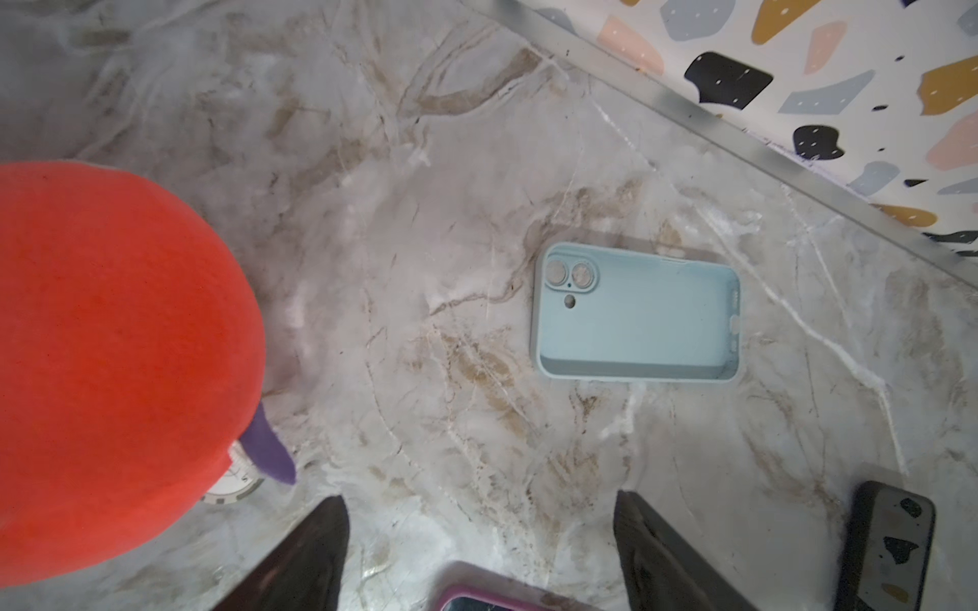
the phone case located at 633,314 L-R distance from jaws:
right 0.10 m
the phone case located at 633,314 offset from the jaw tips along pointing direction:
0.14 m
